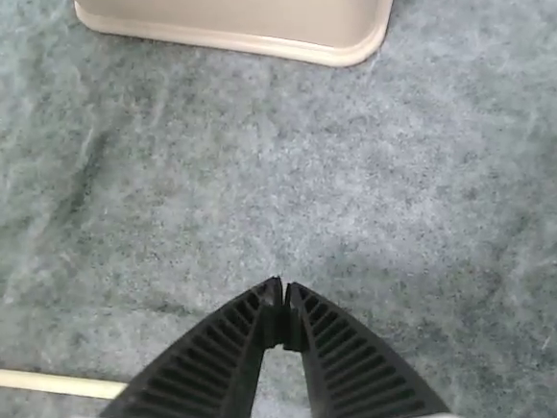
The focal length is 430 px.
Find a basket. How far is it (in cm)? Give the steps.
Location: (241, 20)
Edges: (89, 28), (386, 28)
Size in the image = 386 - 89 = 297 px
Real size ≈ 13.3 cm
Depth = focal length * real size / size in the image = 430 * 13.3 / 297 = 19.3 cm
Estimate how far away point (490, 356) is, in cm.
14.4
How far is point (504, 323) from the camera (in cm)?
14.6
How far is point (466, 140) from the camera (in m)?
0.167
